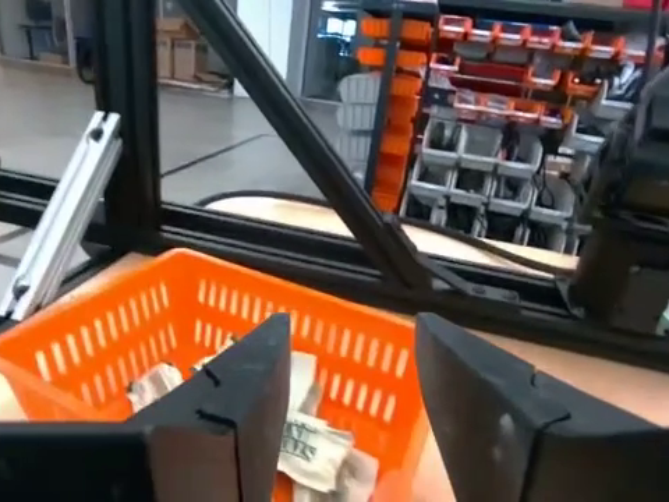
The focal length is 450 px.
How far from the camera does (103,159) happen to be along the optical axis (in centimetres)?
30.2

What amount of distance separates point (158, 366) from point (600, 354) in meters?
0.273

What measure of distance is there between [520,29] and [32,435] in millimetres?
1950

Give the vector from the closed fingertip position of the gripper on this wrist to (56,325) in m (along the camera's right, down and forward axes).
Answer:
(-0.116, 0.011, 0.064)

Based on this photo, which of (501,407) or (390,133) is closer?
(501,407)

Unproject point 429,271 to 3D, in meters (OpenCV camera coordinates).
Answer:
(0.065, 0.014, 0.314)

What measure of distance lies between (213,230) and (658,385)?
32.8 centimetres

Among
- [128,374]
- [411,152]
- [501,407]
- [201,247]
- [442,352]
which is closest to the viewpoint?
[501,407]

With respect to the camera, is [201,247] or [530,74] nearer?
[201,247]

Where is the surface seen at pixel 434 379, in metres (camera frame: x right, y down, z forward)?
(0.020, 0.026, 0.094)

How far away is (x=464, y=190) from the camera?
1969 mm

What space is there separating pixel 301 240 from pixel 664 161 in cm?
23.5

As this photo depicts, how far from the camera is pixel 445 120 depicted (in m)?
1.935

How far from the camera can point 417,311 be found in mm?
316

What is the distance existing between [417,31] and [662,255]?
2.052 m

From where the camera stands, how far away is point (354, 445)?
0.207 meters

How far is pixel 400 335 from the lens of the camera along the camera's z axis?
20.4 cm

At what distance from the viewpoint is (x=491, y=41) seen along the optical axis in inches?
66.61

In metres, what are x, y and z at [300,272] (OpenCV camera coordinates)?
(-0.025, 0.016, 0.327)

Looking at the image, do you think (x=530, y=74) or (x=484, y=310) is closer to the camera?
(x=484, y=310)

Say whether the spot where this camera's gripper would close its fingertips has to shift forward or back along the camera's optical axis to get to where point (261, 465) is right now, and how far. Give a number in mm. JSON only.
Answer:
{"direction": "back", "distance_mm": 37}

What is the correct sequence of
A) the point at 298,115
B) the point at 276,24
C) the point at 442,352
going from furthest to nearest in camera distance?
1. the point at 276,24
2. the point at 298,115
3. the point at 442,352

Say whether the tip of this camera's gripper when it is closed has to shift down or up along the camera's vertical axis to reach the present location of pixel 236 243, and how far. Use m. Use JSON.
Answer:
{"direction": "up", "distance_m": 0.025}

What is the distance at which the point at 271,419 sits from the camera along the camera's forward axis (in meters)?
0.080

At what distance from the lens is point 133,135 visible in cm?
31.5

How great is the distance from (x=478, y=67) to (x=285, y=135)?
175.7 cm

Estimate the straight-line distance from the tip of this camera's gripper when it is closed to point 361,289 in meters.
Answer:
0.210
